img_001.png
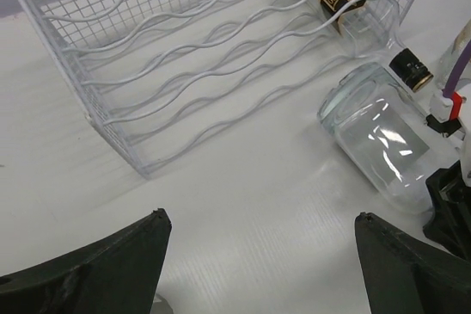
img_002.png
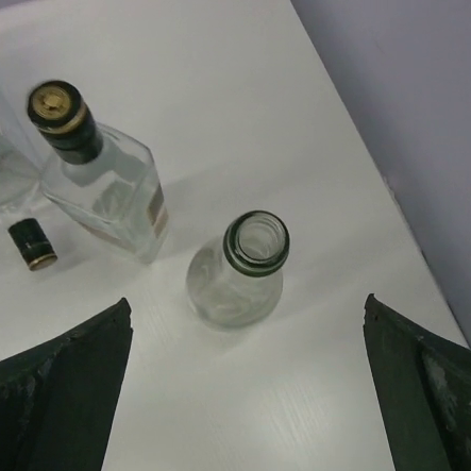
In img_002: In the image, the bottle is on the left.
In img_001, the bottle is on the right.
